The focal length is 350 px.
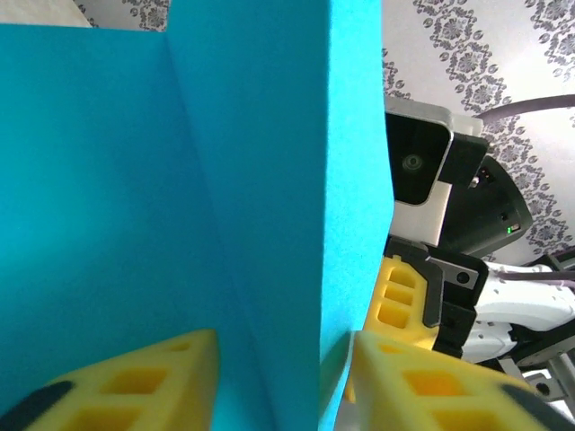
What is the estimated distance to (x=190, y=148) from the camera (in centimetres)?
11.0

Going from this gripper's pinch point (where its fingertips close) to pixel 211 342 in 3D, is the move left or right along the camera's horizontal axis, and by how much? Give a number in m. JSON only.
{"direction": "left", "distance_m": 0.018}

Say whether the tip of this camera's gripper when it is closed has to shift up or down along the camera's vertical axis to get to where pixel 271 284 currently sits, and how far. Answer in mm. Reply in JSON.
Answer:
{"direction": "up", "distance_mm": 17}

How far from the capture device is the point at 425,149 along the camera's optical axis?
0.515 ft

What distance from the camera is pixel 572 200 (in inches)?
25.16

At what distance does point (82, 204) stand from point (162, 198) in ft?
0.07

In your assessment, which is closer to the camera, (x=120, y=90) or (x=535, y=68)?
(x=120, y=90)

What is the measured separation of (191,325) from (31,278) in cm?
4.1

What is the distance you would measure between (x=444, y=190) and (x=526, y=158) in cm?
55.3

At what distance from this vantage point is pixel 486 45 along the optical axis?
0.56 metres

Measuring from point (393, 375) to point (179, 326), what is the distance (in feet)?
0.19

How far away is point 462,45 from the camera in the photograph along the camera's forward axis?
0.56 metres

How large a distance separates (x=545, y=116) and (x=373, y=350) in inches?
27.27

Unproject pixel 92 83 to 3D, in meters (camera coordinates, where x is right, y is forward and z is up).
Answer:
(-0.055, 0.101, 0.039)

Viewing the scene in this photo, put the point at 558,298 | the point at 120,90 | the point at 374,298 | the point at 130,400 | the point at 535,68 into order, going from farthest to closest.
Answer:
the point at 535,68 > the point at 558,298 > the point at 374,298 > the point at 120,90 > the point at 130,400

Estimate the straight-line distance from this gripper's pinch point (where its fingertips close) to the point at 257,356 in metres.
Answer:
0.02

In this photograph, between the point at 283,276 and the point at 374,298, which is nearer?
the point at 283,276

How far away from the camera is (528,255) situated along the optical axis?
688 mm

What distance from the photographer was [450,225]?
0.24 metres

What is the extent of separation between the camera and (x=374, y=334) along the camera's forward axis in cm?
8.7

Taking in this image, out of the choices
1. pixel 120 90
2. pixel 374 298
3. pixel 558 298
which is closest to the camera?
pixel 120 90

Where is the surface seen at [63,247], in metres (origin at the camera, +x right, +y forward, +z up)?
(-0.056, 0.090, -0.007)

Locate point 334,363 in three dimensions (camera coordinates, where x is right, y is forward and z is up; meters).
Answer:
(0.014, 0.094, -0.039)

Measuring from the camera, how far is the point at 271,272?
0.299 ft

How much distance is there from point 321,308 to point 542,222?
75.6cm

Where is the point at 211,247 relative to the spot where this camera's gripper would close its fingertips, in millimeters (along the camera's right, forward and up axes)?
(-22, 14, 25)

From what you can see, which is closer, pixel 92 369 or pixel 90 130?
pixel 92 369
